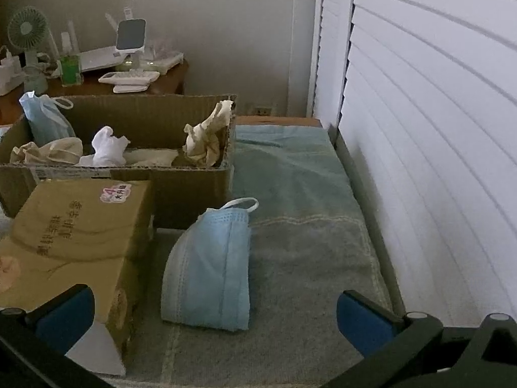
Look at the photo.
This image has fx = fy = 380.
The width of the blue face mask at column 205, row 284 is 5 centimeters.
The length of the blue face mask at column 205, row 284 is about 8 centimeters.
